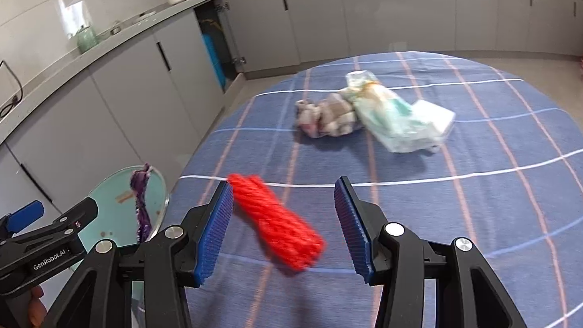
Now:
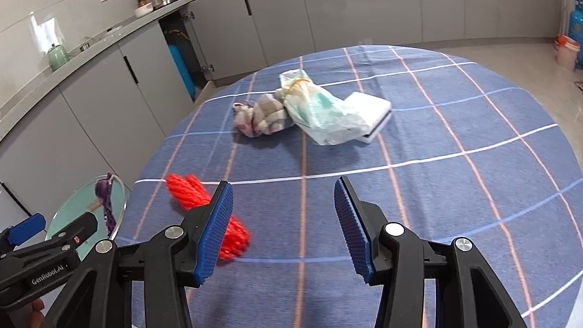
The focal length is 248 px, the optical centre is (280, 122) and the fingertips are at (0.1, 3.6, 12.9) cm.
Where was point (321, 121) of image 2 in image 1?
[402, 129]
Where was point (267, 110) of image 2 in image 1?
[336, 111]
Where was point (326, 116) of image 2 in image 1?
[405, 124]
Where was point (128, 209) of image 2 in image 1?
[172, 207]
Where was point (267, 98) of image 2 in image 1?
[335, 98]
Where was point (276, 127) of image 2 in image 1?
[345, 129]
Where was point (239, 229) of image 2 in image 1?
[313, 237]
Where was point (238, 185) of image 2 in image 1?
[303, 188]
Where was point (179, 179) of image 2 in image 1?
[243, 179]
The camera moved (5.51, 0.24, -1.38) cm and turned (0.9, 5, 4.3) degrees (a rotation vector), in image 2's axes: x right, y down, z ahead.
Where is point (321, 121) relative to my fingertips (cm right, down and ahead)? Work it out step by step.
Match in image 1: (402, 129)
Lens distortion: too large to triangulate
Depth ≈ 23.8 cm
Right of the camera = (x − centre x) × depth ÷ focal length = (321 − 280) × 23.8 ÷ 248 = 3.9 cm
Down from the camera = (y − centre y) × depth ÷ focal length = (121 − 122) × 23.8 ÷ 248 = -0.1 cm
From the fingertips = (right, down, depth) − fingertips = (3.9, -0.1, 23.8) − (0.1, 3.6, 12.9) = (3.8, -3.7, 10.9) cm
Would the fingertips close on that exact spot? no
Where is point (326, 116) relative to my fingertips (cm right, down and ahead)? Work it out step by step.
Match in image 1: (405, 124)
Lens distortion: too large to triangulate
Depth ≈ 24.0 cm
Right of the camera = (x − centre x) × depth ÷ focal length = (326 − 280) × 24.0 ÷ 248 = 4.5 cm
Down from the camera = (y − centre y) × depth ÷ focal length = (116 − 122) × 24.0 ÷ 248 = -0.6 cm
From the fingertips = (right, down, depth) − fingertips = (4.5, -0.6, 24.0) − (0.1, 3.6, 12.9) = (4.4, -4.2, 11.1) cm
Would the fingertips close on that exact spot? no
